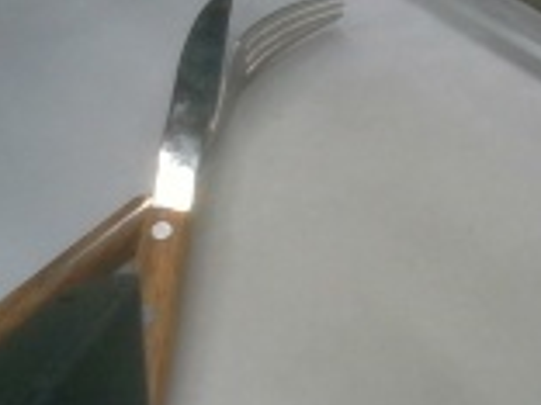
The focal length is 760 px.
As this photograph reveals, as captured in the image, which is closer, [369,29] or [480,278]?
[480,278]

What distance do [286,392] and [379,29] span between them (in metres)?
0.15

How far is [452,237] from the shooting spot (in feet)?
0.70

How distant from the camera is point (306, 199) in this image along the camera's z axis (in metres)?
0.24

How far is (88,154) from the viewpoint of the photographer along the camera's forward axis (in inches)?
10.69

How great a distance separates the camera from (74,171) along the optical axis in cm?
26.8

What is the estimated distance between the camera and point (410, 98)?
0.26 meters

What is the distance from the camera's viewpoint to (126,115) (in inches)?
11.04

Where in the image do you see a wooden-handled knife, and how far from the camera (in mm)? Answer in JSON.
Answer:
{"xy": [182, 154], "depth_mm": 241}

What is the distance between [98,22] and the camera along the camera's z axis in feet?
1.05

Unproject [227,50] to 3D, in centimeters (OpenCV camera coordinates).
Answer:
(-1.5, -5.7, 29.3)

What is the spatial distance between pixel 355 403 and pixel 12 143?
165mm

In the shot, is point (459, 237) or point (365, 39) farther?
point (365, 39)

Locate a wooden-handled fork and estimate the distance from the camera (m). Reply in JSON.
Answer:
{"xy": [289, 25], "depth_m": 0.280}

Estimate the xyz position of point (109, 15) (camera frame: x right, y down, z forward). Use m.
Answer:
(-0.065, -0.076, 0.323)

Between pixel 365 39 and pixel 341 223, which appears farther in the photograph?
pixel 365 39

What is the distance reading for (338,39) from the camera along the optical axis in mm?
282

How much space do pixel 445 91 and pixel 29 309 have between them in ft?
0.49

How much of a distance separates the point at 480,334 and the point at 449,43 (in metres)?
0.12
